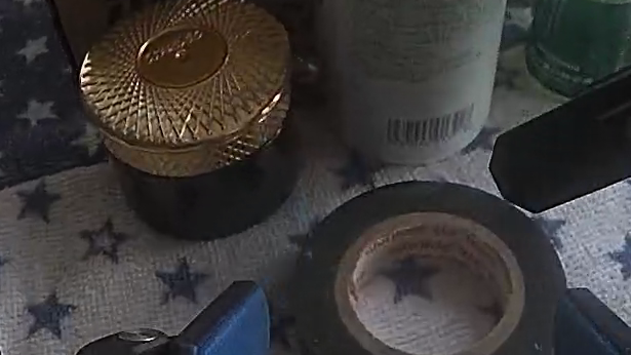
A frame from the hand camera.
Question: Which horizontal direction should the gold patterned disc be moved so that it is in the centre of the image, not off to one side?
Answer: right

Question: Hey, quick question: would the gold patterned disc be narrow enough for the gripper if the fingers open to 6.7 centimetres?
Answer: yes

